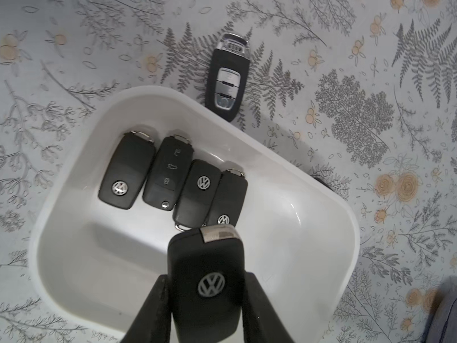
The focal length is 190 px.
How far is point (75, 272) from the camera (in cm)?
15.2
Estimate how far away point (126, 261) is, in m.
0.19
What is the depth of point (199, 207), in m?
0.19
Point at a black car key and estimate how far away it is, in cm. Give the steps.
Location: (132, 157)
Edge pixels: (110, 161), (145, 176)
Size in pixels = sqrt((145 - 110)^2 + (176 - 161)^2) = 38 px
True size ≈ 3.2 cm
Depth = focal length * true size / size in pixels = 190 * 3.2 / 38 = 16.0 cm
